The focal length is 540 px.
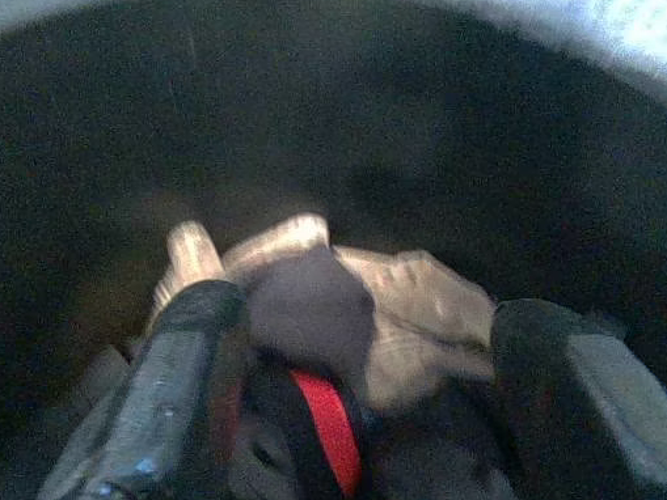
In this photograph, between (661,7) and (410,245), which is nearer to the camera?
(661,7)

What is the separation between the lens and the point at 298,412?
20.9 cm

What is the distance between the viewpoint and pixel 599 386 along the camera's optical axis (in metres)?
0.066

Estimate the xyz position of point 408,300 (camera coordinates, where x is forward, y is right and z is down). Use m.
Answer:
(0.270, 0.038, 0.026)

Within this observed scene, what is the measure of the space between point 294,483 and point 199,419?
0.141m

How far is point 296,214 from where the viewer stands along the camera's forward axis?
28.6 cm

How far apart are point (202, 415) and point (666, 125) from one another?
17.1 cm

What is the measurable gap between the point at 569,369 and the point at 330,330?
0.568 ft

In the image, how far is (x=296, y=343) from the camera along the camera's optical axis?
0.783 feet

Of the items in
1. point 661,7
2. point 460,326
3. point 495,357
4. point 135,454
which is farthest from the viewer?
point 460,326

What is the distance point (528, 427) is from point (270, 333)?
167mm

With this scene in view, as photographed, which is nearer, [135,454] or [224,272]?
[135,454]

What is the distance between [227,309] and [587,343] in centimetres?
5.2

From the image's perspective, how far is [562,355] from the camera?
7.3 centimetres

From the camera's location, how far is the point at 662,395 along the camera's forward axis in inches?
2.52

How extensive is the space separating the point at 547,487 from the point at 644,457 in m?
0.021

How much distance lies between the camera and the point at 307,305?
0.247 metres

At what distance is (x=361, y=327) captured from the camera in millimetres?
244

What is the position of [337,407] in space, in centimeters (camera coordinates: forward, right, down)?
(21.2, 0.2, 6.3)

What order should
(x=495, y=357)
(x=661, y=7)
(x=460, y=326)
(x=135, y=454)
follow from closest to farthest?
(x=135, y=454)
(x=495, y=357)
(x=661, y=7)
(x=460, y=326)

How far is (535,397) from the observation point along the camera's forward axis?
3.17 inches

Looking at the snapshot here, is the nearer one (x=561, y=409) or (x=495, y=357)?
(x=561, y=409)

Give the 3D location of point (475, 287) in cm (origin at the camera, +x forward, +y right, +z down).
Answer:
(27.3, 7.3, 1.9)
